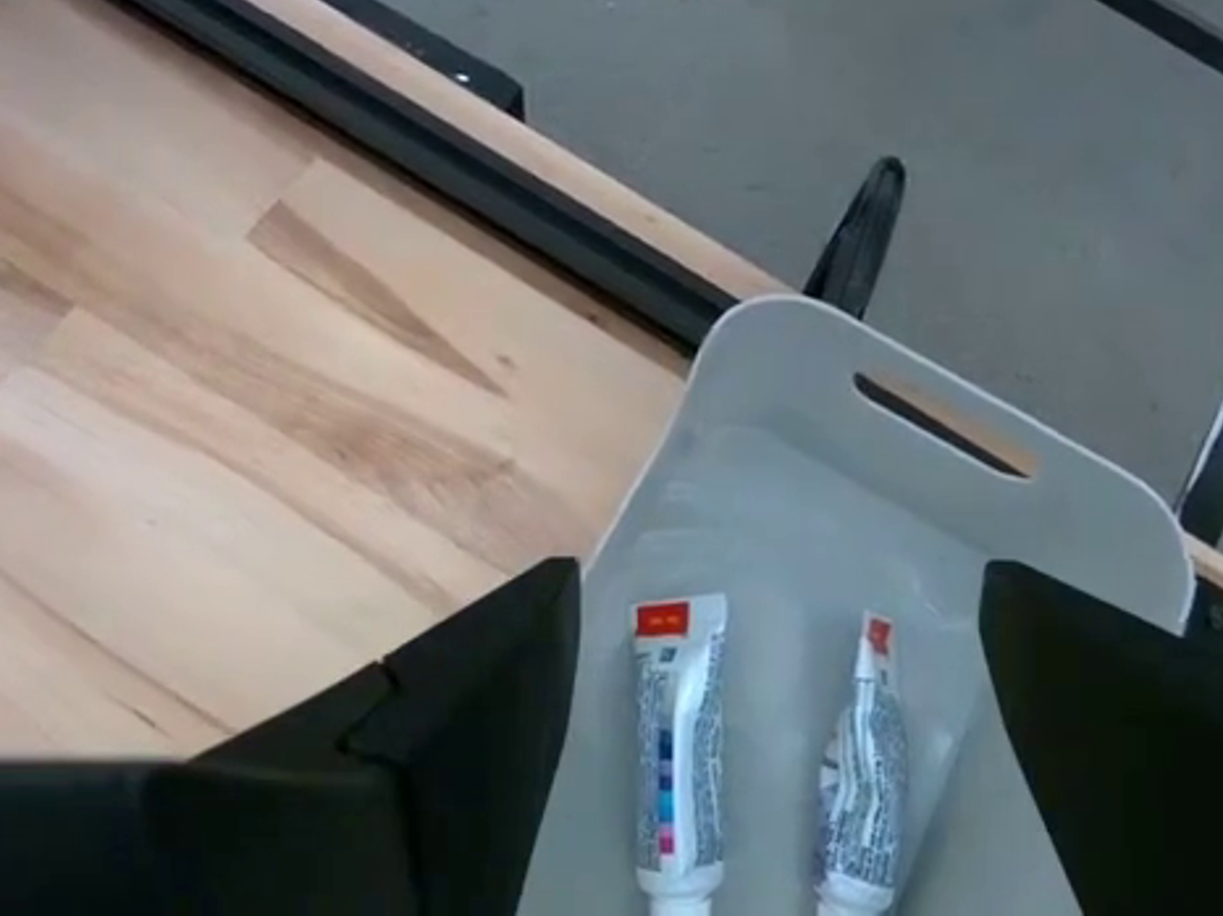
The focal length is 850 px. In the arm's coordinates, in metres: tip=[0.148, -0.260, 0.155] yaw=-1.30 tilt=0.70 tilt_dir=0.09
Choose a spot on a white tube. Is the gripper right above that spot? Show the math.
White tube: pixel (675, 625)
Going straight down, the gripper lands at: (659, 672)
Error right in the image ≈ 0.005 m
Error up in the image ≈ 0.013 m
Image right, in the arm's axes = (cos(yaw), sin(yaw)) = (cos(-1.30), sin(-1.30)) = (0.267, -0.964)
Image up, in the arm's axes = (-sin(yaw), cos(yaw)) = (0.964, 0.267)
Move = error right · image right + error up · image up = 0.005 · (0.267, -0.964) + 0.013 · (0.964, 0.267) = (0.014, -0.001) m
Goal = tip + move = (0.148, -0.260) + (0.014, -0.001) = (0.162, -0.261) m
Length of the move = √(0.014² + (-0.001)²) = 0.014 m
Lined up (within 0.02 m)? 0.014 < 0.02, so yes
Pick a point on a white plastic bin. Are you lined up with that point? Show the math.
White plastic bin: pixel (809, 507)
Going straight down, the gripper lands at: (659, 672)
Error right in the image ≈ 0.052 m
Error up in the image ≈ 0.055 m
Image right, in the arm's axes = (cos(yaw), sin(yaw)) = (cos(-1.30), sin(-1.30)) = (0.267, -0.964)
Image up, in the arm's axes = (-sin(yaw), cos(yaw)) = (0.964, 0.267)
Move = error right · image right + error up · image up = 0.052 · (0.267, -0.964) + 0.055 · (0.964, 0.267) = (0.067, -0.035) m
Goal = tip + move = (0.148, -0.260) + (0.067, -0.035) = (0.215, -0.295) m
Length of the move = √(0.067² + (-0.035)²) = 0.076 m
Lined up (within 0.02 m)? 0.076 ≥ 0.02, so no
